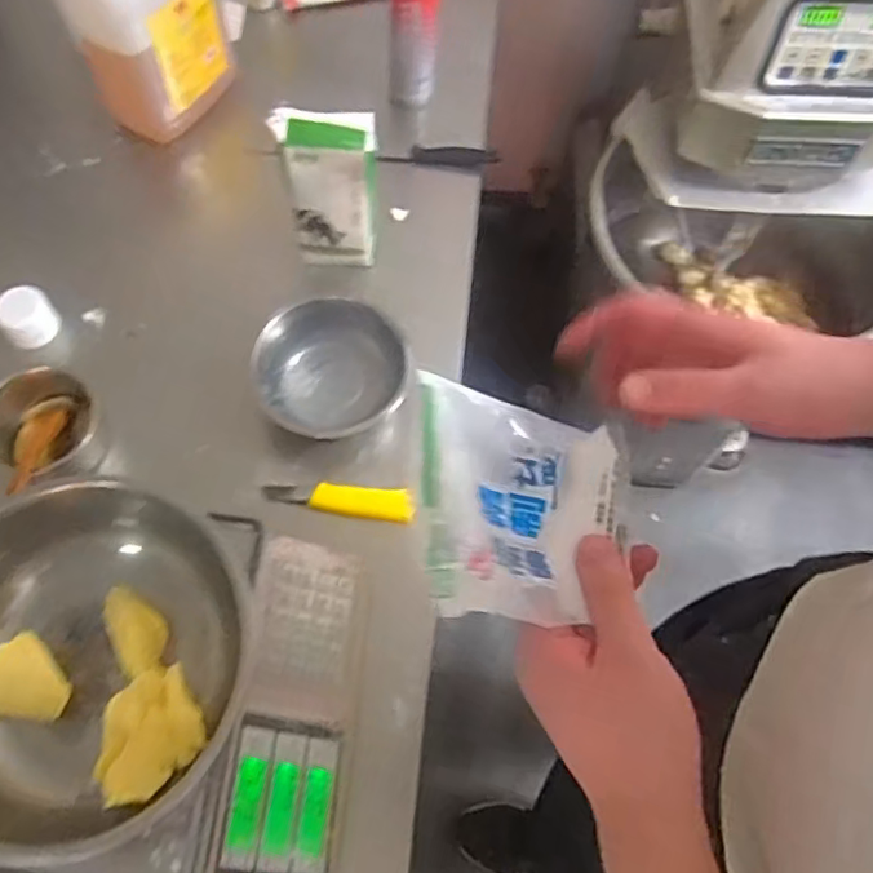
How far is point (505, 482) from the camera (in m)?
0.381
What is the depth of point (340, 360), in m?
0.830
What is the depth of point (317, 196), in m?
0.882
